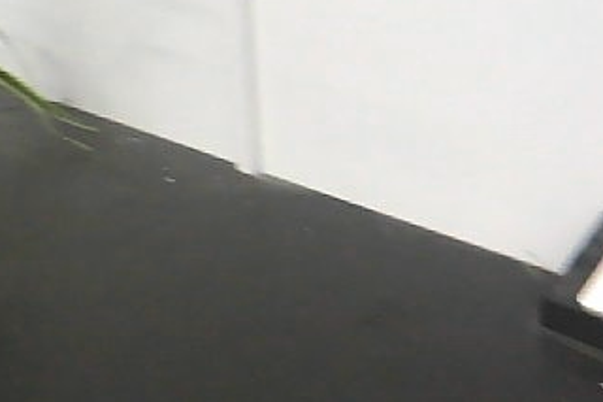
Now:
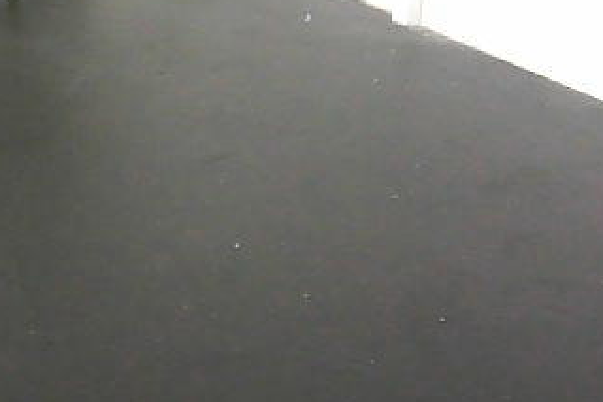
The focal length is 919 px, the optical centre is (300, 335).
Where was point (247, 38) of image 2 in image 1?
[124, 208]
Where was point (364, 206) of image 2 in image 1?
[270, 358]
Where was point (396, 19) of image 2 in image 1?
[242, 169]
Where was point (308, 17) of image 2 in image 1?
[168, 178]
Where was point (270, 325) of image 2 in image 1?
out of view
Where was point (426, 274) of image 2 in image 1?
out of view
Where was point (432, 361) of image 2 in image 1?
out of view
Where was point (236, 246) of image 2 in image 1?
out of view
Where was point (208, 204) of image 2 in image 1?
[149, 379]
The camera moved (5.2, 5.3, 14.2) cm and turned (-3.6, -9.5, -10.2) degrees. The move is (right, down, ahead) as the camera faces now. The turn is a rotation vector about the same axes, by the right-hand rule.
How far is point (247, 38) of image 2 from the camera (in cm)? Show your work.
Same point in image 1: (124, 208)
Lens distortion: small
Without the rotation = (124, 208) rotated by (3.6, 9.5, 10.2) degrees = (307, 136)
Shift in y = 136 − 38 = 98 px
Pixels from centre = 136 − 335 = -199 px
Depth = (focal length × move down − pixels from centre × move ahead) / shift = (919 × 5.3 − (-199) × 14.2) / 98 = (4870.7 − (-2825.8)) / 98 = 7696.5 / 98 = 78.5 cm
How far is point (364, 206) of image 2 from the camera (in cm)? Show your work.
Same point in image 1: (270, 358)
Lens distortion: small
Without the rotation = (270, 358) rotated by (3.6, 9.5, 10.2) degrees = (424, 308)
Shift in y = 308 − 206 = 102 px
Pixels from centre = 308 − 335 = -27 px
Depth = (focal length × move down − pixels from centre × move ahead) / shift = (919 × 5.3 − (-27) × 14.2) / 102 = (4870.7 − (-383.4)) / 102 = 5254.1 / 102 = 51.5 cm
